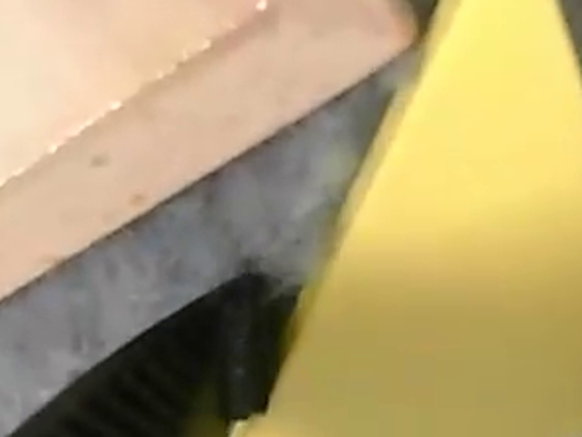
**Distance from the surface at (32, 130) to the surface at (185, 270)? (Unit: centimeters) Digits only.**
2.5

**Distance from the surface at (352, 128) to the surface at (276, 335)? (Unit: centimeters) Digits only.**
3.0

**Distance from the surface at (215, 14) to the surface at (22, 62)? (Unit: centimeters) Digits only.**
2.2

